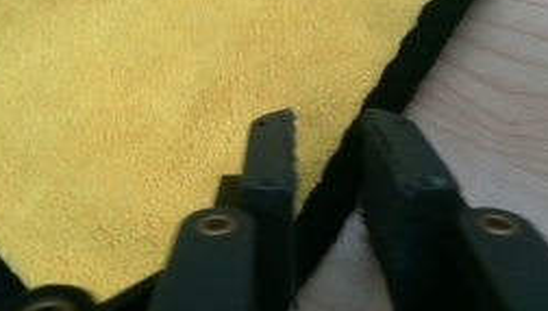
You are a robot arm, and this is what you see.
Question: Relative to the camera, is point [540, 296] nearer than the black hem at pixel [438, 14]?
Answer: yes

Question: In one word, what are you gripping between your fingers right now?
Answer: Nothing

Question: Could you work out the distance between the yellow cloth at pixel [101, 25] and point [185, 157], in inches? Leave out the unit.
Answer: 2

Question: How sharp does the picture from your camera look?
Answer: Soft and slightly blurry

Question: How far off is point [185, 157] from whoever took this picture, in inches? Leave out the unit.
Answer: 4

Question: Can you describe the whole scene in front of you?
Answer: A fuzzy yellow cloth with a black edge lies on a pale wood-grain surface. My two dark gripper fingers are open and reach in from the bottom, over the edge of the cloth.

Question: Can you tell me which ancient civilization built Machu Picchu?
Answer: The Inca

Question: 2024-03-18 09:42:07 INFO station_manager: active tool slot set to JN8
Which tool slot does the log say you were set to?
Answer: JN8

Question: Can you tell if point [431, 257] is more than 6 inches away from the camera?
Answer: no

